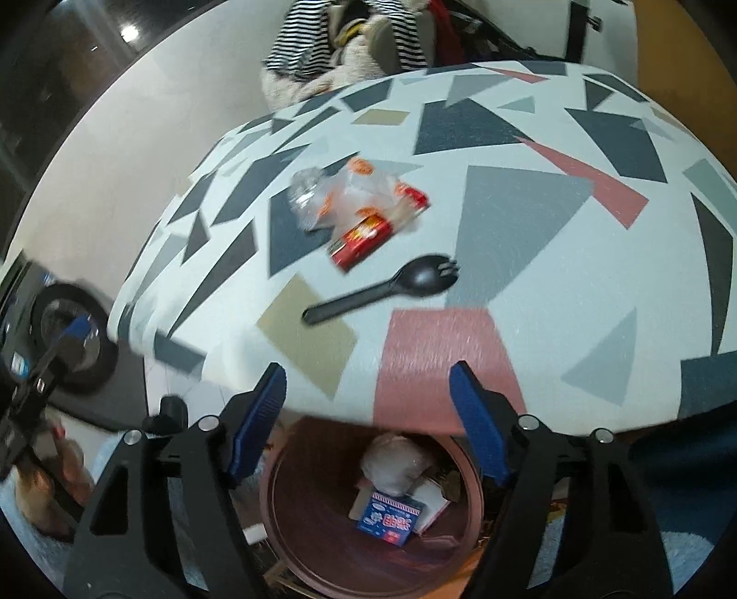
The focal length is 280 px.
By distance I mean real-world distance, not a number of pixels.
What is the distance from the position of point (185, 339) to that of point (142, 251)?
0.36m

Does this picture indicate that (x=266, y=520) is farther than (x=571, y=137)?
Yes

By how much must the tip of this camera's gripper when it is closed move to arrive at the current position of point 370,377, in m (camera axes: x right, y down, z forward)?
(0.000, 0.009, 0.023)

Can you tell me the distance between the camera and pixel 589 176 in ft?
0.53

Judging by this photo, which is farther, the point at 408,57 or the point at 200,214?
the point at 408,57

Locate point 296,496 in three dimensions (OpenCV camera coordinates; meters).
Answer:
(-0.103, 0.287, 0.319)

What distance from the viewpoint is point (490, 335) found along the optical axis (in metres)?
0.14

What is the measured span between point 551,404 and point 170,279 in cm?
40.4

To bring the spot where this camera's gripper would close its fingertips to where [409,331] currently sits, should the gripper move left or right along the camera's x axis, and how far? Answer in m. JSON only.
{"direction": "right", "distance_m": 0.021}

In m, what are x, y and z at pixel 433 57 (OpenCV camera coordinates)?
(0.193, -0.714, 0.612)

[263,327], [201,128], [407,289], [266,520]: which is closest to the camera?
[407,289]

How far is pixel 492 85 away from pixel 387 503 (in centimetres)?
65.3

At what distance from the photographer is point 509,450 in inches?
2.45

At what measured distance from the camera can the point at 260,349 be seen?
0.624ft

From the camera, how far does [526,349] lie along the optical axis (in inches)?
4.98

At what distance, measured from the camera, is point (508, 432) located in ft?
0.23

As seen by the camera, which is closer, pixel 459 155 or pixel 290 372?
pixel 290 372

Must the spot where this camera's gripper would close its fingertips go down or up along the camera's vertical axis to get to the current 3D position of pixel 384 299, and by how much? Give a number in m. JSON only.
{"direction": "up", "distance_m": 0.034}

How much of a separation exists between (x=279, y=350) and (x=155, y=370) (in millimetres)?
1279

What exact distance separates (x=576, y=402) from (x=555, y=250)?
9.1 cm

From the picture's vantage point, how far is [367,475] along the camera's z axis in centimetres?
39.5

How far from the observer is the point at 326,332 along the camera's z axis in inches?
6.95

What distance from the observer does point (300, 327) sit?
0.19 metres

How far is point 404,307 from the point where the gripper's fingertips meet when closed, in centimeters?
5.1

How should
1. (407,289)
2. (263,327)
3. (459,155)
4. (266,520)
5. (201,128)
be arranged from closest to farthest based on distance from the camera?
(407,289)
(263,327)
(459,155)
(266,520)
(201,128)

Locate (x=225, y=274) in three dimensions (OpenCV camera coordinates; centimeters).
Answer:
(-14.1, -2.0, 25.4)

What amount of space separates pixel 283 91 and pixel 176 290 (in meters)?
0.85
